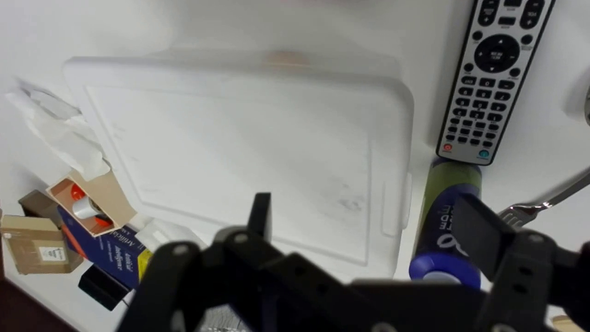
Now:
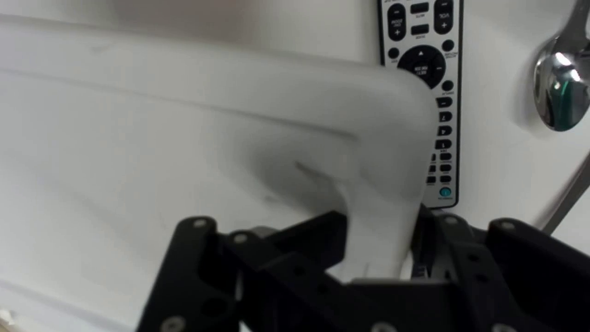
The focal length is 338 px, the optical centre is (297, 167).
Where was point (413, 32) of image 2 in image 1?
[500, 22]
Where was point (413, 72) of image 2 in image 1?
[487, 56]
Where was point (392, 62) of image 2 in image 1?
[474, 43]
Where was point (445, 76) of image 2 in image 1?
[515, 64]
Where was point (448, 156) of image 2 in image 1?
[496, 127]
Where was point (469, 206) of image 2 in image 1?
[500, 167]
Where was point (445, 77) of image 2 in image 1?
[515, 65]
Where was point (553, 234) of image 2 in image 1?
[561, 203]
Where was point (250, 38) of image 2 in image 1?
out of view
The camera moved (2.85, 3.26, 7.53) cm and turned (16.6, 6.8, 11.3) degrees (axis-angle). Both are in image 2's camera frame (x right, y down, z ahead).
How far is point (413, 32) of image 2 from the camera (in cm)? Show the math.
Match in image 1: (500, 22)
Lens distortion: small
With the camera's turn undone = (500, 22) rotated by (-16.6, -6.8, -11.3) degrees = (416, 104)
Disparity in y = 104 - 32 = 72 px
Pixels from centre = 104 - 167 = -63 px
Depth = (focal length * move down - pixels from centre * move ahead) / disparity = (338 * 3.26 - (-63) * 7.53) / 72 = (1101.88 - (-474.39)) / 72 = 1576.27 / 72 = 21.9 cm
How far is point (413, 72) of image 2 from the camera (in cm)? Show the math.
Match in image 1: (487, 56)
Lens distortion: small
With the camera's turn undone = (487, 56) rotated by (-16.6, -6.8, -11.3) degrees = (415, 133)
Disparity in y = 133 - 72 = 61 px
Pixels from centre = 133 - 167 = -34 px
Depth = (focal length * move down - pixels from centre * move ahead) / disparity = (338 * 3.26 - (-34) * 7.53) / 61 = (1101.88 - (-256.02)) / 61 = 1357.9 / 61 = 22.3 cm
